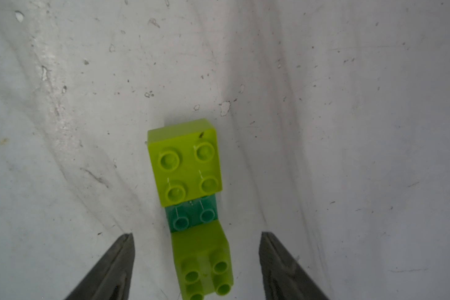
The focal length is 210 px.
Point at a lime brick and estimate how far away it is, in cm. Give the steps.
Location: (181, 145)
Edges: (152, 169), (218, 155)
Size in the image = √((218 − 152)² + (169 − 155)²) = 67 px
Real size ≈ 3.1 cm
Depth = focal length × real size / size in the image = 210 × 3.1 / 67 = 9.7 cm
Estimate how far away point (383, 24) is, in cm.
14.4
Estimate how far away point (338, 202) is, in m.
0.180
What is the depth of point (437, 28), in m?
0.155
